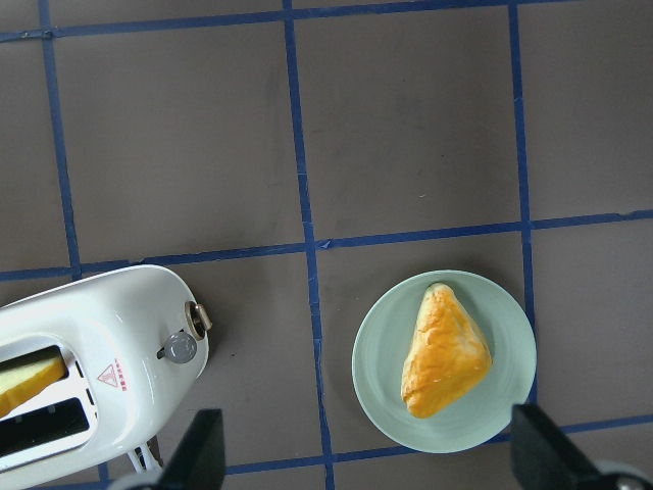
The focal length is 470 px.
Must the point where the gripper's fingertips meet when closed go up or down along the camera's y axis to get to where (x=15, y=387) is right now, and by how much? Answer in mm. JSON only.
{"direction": "down", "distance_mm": 34}

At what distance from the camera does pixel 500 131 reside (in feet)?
1.677

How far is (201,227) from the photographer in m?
0.500

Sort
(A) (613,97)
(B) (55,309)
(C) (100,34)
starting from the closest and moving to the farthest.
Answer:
(B) (55,309), (C) (100,34), (A) (613,97)

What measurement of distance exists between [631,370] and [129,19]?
0.672 metres

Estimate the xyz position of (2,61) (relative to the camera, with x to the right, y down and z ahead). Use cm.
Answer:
(-33.2, -18.2, 47.1)

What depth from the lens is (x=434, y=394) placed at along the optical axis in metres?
0.497

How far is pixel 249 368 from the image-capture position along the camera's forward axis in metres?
0.517

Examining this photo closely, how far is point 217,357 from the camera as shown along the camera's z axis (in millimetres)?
513

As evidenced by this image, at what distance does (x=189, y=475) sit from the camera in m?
0.110

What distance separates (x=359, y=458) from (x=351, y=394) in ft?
0.251

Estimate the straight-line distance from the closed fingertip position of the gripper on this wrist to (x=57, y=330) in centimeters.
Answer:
27.4

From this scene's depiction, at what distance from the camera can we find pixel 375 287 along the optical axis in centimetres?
51.8

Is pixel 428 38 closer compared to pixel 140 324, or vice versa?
pixel 140 324

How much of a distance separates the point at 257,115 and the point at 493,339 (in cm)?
35.6

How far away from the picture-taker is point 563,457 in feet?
0.375

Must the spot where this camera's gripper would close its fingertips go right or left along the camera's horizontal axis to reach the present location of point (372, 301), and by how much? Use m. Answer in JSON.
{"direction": "right", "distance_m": 0.034}

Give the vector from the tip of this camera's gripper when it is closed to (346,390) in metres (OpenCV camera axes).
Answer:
(0.005, 0.106, 0.367)

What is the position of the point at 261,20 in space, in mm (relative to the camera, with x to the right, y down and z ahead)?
(-73, -227, 485)

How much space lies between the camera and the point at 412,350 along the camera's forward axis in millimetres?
501

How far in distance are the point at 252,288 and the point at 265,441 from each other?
0.570 ft

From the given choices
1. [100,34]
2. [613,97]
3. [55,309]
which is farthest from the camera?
[613,97]

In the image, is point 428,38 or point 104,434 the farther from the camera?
point 428,38

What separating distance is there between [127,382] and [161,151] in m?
0.246

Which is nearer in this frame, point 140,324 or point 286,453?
point 140,324

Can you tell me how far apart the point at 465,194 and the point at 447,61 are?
0.142 meters

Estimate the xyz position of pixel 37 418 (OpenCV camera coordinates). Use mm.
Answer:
(-225, 134, 357)
